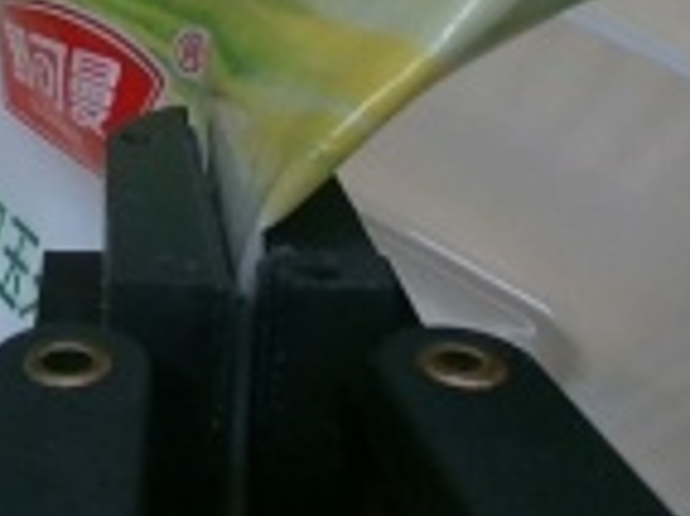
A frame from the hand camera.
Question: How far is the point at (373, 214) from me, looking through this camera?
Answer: Close to 0.317 meters.

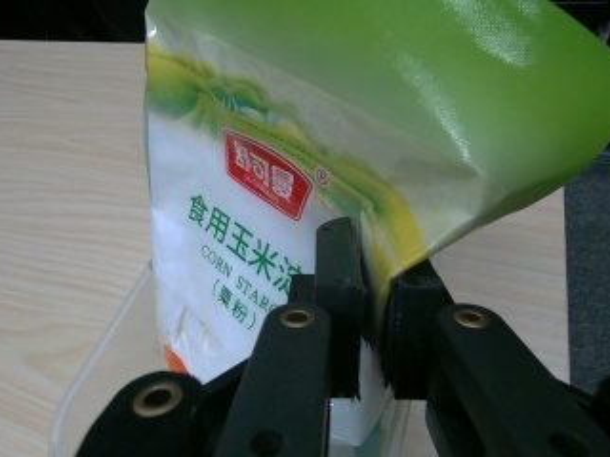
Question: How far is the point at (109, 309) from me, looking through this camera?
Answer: Close to 0.275 meters.

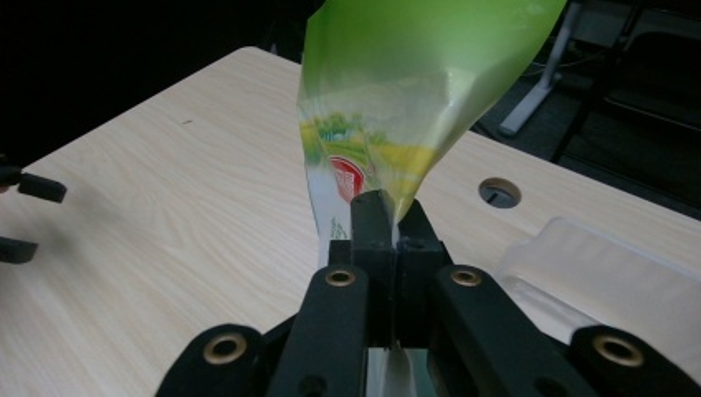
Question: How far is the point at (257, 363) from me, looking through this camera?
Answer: Close to 0.056 meters.

